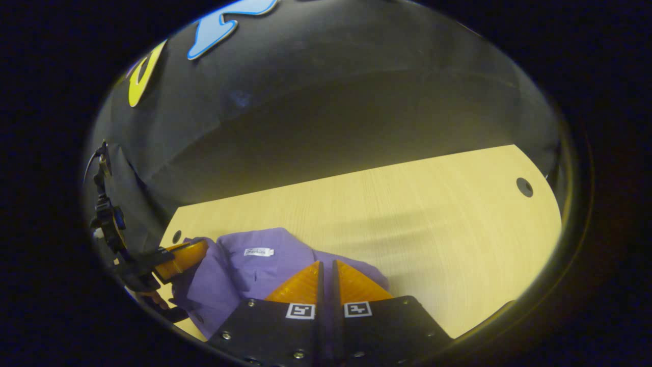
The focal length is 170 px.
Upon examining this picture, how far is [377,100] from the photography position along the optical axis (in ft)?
0.66

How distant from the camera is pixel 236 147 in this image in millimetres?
272

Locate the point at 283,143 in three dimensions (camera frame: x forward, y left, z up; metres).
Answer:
(0.268, 0.075, 0.087)

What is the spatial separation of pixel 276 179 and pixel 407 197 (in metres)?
0.26

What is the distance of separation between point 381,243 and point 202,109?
14.94 inches

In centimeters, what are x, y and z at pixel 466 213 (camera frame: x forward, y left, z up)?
(17.6, -20.9, -4.4)

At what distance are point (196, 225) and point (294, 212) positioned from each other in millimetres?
329

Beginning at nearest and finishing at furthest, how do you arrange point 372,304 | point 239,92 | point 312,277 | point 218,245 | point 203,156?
1. point 372,304
2. point 312,277
3. point 239,92
4. point 218,245
5. point 203,156

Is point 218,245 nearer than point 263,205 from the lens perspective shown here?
Yes

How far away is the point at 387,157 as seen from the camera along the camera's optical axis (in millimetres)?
292

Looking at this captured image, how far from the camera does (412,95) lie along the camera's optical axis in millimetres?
189

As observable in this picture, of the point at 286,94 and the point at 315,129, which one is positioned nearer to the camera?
the point at 286,94

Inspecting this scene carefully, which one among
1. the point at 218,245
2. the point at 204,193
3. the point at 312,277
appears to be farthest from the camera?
the point at 204,193

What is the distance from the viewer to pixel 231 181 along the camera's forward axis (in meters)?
0.35

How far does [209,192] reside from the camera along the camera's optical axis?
0.39m

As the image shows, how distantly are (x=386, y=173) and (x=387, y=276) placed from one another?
207mm

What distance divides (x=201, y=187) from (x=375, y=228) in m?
0.47

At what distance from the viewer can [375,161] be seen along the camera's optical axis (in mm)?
301

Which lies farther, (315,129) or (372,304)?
(315,129)

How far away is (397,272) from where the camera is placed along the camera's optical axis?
15.6cm

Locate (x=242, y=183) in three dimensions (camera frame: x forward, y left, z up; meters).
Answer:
(0.352, 0.200, 0.012)

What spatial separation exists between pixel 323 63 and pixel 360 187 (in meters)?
0.23

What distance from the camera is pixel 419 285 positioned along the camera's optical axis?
5.25 inches
